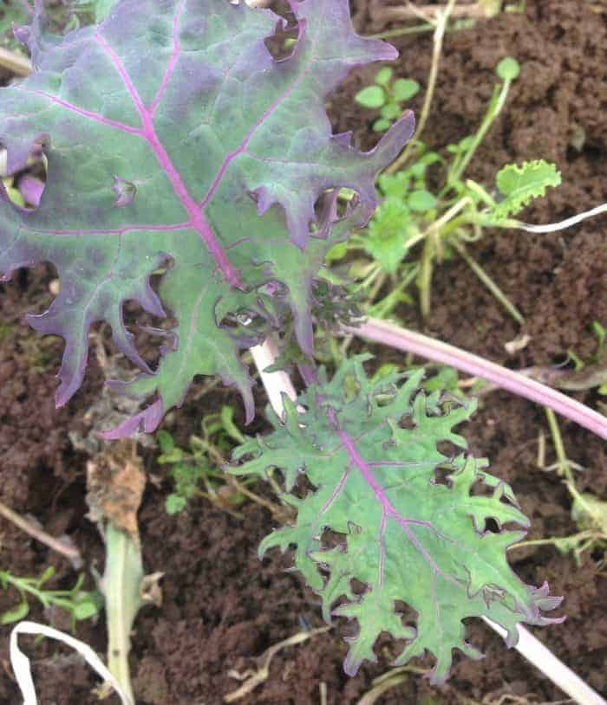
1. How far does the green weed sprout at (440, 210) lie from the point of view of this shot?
That's 46.4 centimetres.
